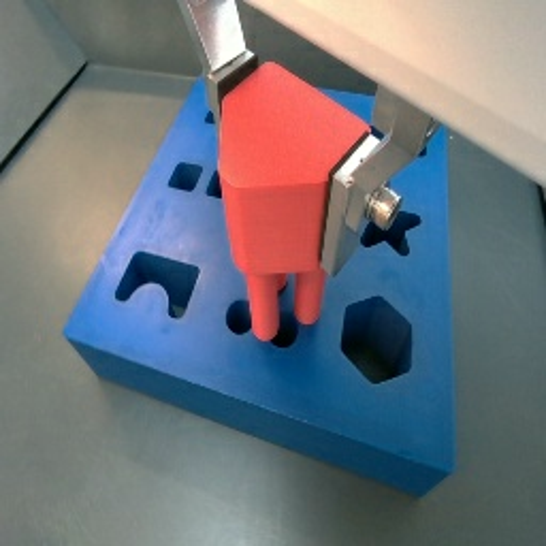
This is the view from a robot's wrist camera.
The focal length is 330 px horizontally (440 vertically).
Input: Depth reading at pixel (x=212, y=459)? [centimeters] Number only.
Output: 21.7
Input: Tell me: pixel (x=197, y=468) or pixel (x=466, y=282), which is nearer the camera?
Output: pixel (x=197, y=468)
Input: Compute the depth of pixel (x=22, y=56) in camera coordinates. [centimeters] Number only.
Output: 39.0
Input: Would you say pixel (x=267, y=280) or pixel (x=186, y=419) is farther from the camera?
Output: pixel (x=186, y=419)
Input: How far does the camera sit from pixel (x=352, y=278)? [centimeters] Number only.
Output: 21.4
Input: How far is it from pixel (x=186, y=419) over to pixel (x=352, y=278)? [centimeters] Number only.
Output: 13.4
